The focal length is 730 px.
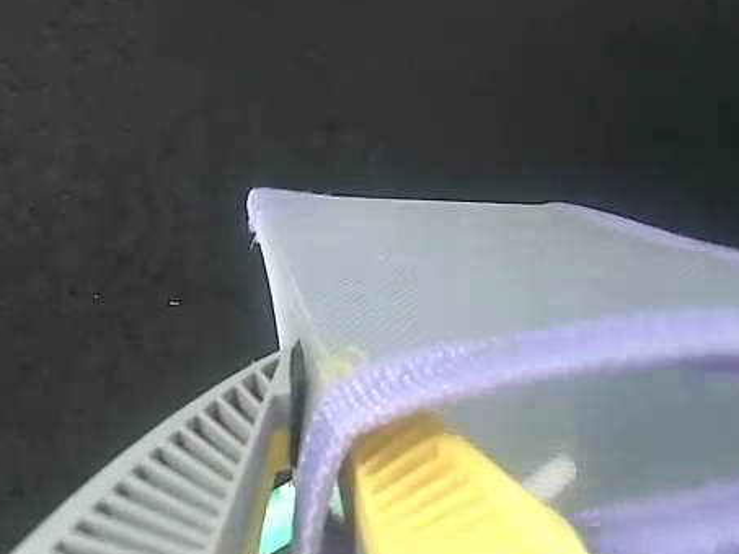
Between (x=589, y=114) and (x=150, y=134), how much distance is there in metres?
0.19

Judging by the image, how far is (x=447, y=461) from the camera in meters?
0.10

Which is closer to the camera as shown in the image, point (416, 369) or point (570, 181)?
point (416, 369)

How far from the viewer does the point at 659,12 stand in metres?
0.33

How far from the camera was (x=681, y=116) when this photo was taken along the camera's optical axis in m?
0.32

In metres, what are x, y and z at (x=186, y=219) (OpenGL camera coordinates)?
(-0.078, 0.025, -0.315)

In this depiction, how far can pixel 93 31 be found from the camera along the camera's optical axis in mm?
324

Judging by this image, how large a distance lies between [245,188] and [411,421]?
0.22 m

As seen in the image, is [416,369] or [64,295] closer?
[416,369]

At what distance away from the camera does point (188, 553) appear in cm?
8.6

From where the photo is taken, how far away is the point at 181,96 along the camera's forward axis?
320 mm

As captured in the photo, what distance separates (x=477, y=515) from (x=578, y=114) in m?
0.26

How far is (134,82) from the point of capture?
1.053 feet

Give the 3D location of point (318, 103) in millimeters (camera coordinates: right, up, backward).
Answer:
(-22, 76, -321)

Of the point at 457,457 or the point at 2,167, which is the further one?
the point at 2,167

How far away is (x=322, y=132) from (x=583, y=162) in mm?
115

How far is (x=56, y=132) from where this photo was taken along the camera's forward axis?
1.045 feet
